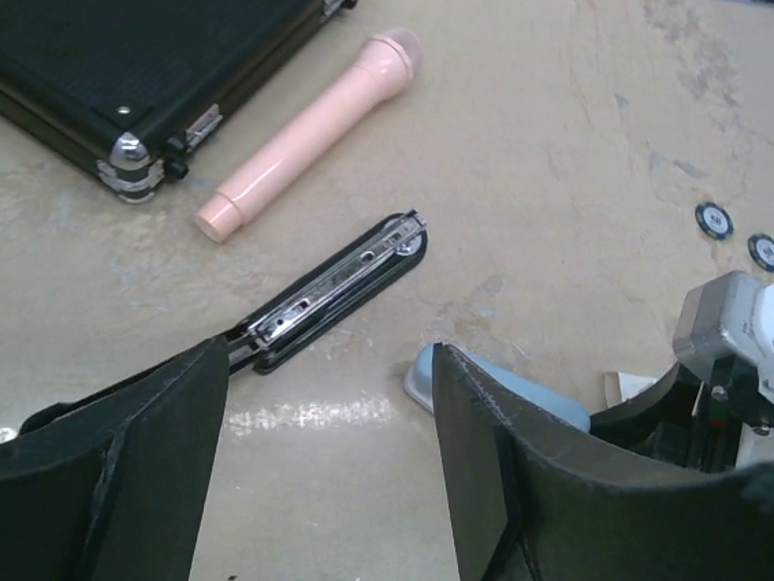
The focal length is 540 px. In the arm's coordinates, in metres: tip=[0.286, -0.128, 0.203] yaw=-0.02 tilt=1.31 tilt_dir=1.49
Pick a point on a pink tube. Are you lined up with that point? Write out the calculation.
Pink tube: pixel (382, 73)
Going straight down, the gripper lands at: (265, 450)
Error right in the picture ≈ 0.063 m
Error up in the picture ≈ 0.271 m
Picture right, in the arm's axes = (cos(yaw), sin(yaw)) = (cos(-0.02), sin(-0.02)) = (1.000, -0.020)
Picture up, in the arm's axes = (-sin(yaw), cos(yaw)) = (0.020, 1.000)
Move = error right · picture right + error up · picture up = 0.063 · (1.000, -0.020) + 0.271 · (0.020, 1.000) = (0.068, 0.270) m
Goal = tip + move = (0.286, -0.128) + (0.068, 0.270) = (0.354, 0.142) m
Length of the move = √(0.068² + 0.270²) = 0.278 m
Lined up (within 0.02 m)? 0.278 ≥ 0.02, so no
